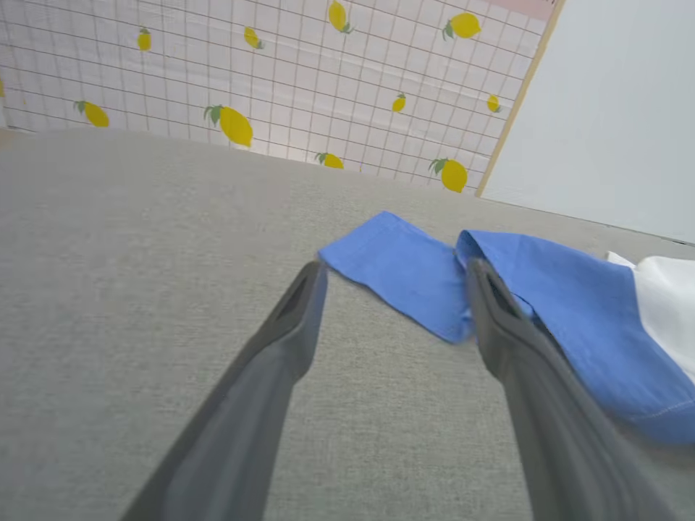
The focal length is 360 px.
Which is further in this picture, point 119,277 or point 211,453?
point 119,277

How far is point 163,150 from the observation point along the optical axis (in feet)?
1.305

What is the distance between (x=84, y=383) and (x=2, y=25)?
3.429 feet

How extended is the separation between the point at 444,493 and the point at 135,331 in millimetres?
187

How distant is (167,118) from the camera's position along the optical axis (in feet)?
2.959

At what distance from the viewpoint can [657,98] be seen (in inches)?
35.97

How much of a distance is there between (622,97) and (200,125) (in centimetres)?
116.9

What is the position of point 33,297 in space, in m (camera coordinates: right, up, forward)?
(-0.181, -0.021, 0.216)

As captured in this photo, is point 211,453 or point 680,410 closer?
point 211,453

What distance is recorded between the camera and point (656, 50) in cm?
83.4

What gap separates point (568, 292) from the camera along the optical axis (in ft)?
0.853

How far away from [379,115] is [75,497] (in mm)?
885

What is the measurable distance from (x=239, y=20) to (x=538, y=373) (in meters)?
0.929

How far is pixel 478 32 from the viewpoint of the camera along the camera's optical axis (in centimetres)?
75.8

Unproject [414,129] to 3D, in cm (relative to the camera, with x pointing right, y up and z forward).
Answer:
(17.5, 34.2, 89.6)

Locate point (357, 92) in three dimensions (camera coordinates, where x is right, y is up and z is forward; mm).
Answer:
(25, 413, 848)

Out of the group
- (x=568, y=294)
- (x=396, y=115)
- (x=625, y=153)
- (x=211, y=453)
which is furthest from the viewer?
(x=625, y=153)

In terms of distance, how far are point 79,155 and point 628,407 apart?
50.3cm

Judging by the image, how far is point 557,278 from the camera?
269 mm

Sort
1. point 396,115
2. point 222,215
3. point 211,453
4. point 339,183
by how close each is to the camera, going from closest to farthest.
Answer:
point 211,453
point 222,215
point 339,183
point 396,115

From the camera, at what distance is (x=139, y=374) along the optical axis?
0.191 m

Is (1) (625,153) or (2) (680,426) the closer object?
(2) (680,426)

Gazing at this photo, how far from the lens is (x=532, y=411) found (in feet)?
0.214
